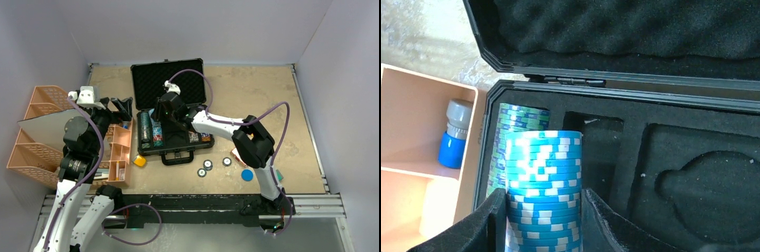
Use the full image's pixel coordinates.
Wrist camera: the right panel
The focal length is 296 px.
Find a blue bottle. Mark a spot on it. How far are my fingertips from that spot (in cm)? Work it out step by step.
Where the fingertips would meet: at (544, 194), depth ≈ 15.0 cm
Blue bottle: at (453, 135), depth ≈ 27.6 cm
Ahead = object depth - fingertip depth = 27.6 - 15.0 = 12.6 cm
Right of the fingertips ≈ -8.7 cm
Down from the fingertips ≈ -4.2 cm
Total distance = sqrt(ahead^2 + right^2 + down^2) = sqrt(12.6^2 + (-8.7)^2 + (-4.2)^2) = 15.9 cm
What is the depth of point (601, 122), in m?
0.195
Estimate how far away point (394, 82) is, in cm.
24.0
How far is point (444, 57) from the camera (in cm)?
32.1
